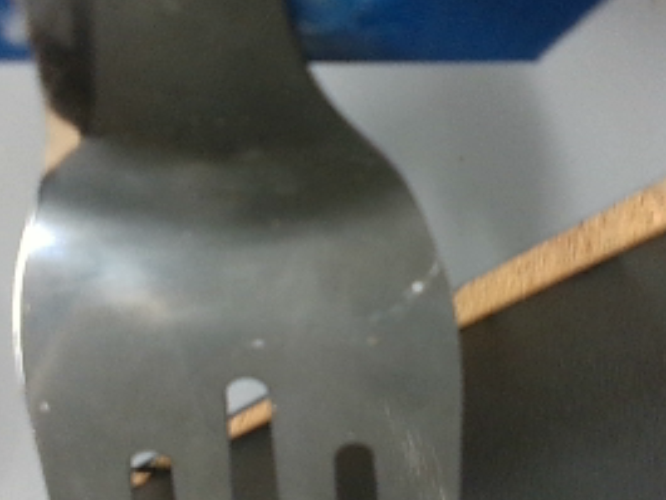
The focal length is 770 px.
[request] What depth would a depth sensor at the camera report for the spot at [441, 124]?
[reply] 130 millimetres
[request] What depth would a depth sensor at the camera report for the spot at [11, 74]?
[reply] 127 millimetres
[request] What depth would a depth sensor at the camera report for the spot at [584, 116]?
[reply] 129 millimetres
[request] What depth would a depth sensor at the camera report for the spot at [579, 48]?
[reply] 124 millimetres
